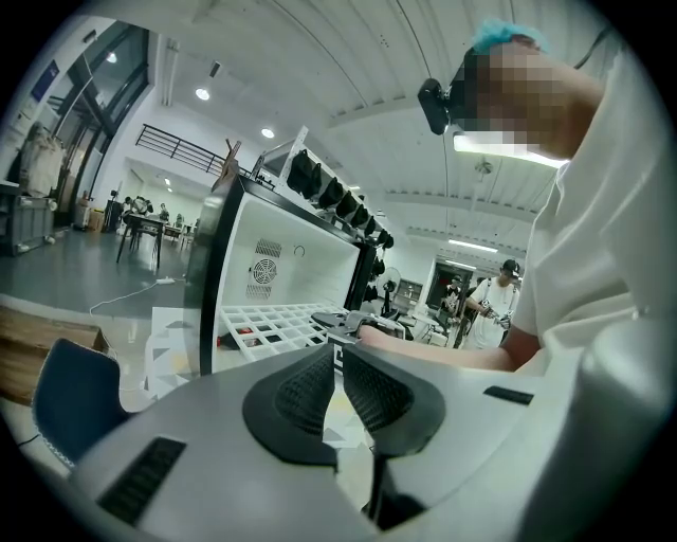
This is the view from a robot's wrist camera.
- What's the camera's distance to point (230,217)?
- The depth is 19.7 centimetres.
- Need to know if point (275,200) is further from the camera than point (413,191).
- No
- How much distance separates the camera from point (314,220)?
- Maybe 33.0 centimetres.
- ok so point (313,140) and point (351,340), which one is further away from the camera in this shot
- Looks like point (313,140).
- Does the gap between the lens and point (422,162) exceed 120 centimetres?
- Yes
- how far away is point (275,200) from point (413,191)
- Roughly 317.2 centimetres in a straight line.
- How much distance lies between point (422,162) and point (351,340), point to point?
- approx 256.1 centimetres
